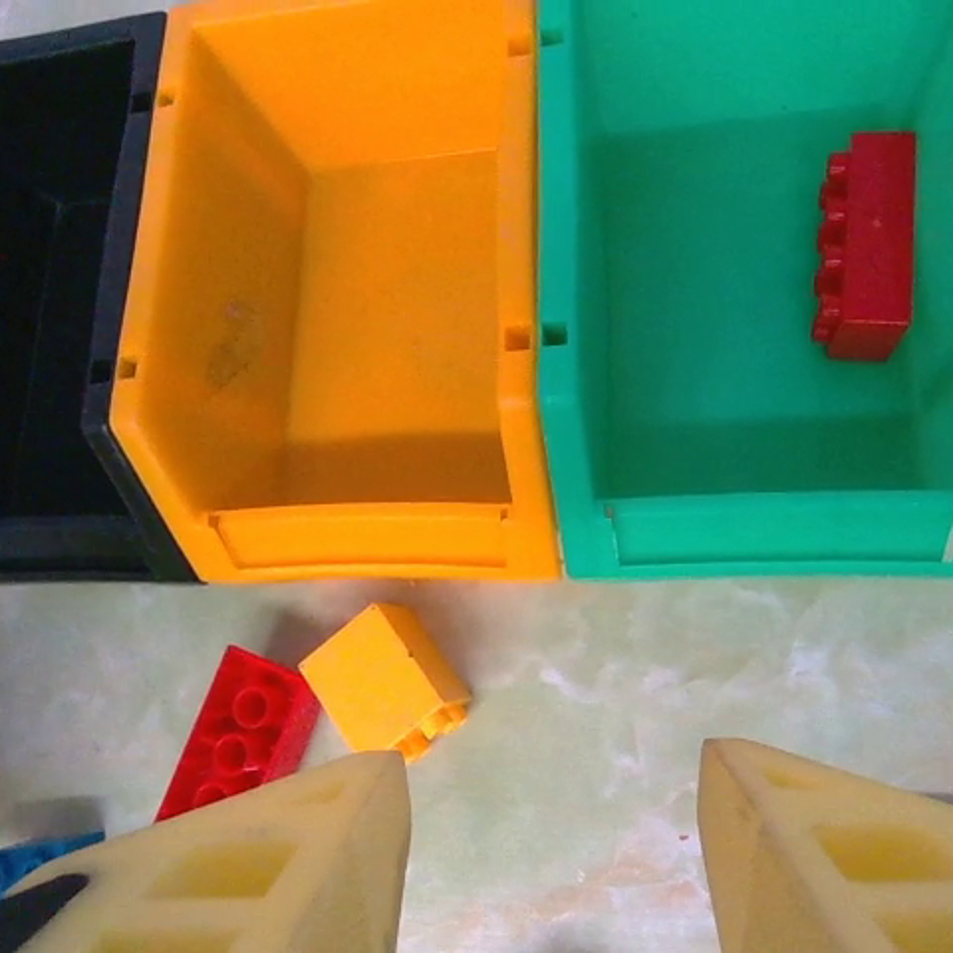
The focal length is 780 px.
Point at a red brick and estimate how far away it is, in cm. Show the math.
Position in the image: (868, 241)
Endpoints: (861, 362), (871, 132)
Size in the image = sqrt((871 - 861)**2 + (362 - 132)**2) = 230 px
True size ~ 7.0 cm
Distance from the camera = focal length * true size / size in the image = 780 * 7.0 / 230 = 23.7 cm
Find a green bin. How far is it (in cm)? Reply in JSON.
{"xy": [771, 537], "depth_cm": 21.2}
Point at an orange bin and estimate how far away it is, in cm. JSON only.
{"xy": [364, 531], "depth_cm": 23.3}
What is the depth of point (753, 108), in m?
0.27
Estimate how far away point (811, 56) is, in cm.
24.7
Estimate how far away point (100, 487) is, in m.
0.30
